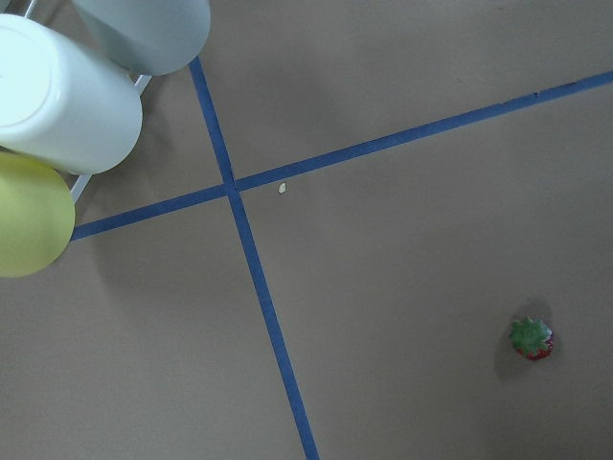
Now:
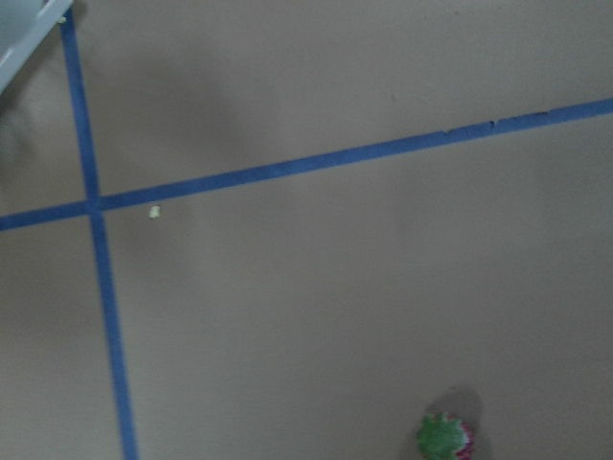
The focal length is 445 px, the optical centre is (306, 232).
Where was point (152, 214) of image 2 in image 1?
[281, 189]
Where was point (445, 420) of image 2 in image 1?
[531, 321]
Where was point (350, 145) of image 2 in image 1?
[430, 120]
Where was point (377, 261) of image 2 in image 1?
[462, 209]
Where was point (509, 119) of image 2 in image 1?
[547, 89]
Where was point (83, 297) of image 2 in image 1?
[232, 263]
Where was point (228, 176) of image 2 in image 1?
[337, 154]
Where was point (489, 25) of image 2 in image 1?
[525, 17]
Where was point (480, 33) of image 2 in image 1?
[519, 23]
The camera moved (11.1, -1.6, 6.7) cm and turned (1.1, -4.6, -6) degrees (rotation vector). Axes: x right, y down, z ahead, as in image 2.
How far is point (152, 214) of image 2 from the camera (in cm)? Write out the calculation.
Match in image 1: (281, 189)
Lens distortion: small
Corrected for the turn = (281, 189) rotated by (-1.1, 4.6, 6) degrees = (321, 197)
Parallax in x = 321 - 152 = 169 px
Pixels from centre = 321 - 306 = 15 px
Depth = (focal length * move right - pixels from centre * move ahead) / parallax = (445 * 11.1 - 15 * 6.7) / 169 = (4939.5 - 100.5) / 169 = 4839 / 169 = 28.6 cm
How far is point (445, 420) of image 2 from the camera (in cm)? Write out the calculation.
Match in image 1: (531, 321)
Lens distortion: small
Corrected for the turn = (531, 321) rotated by (-1.1, 4.6, 6) degrees = (567, 360)
Parallax in x = 567 - 445 = 122 px
Pixels from centre = 567 - 306 = 261 px
Depth = (focal length * move right - pixels from centre * move ahead) / parallax = (445 * 11.1 - 261 * 6.7) / 122 = (4939.5 - 1748.7) / 122 = 3190.8 / 122 = 26.2 cm
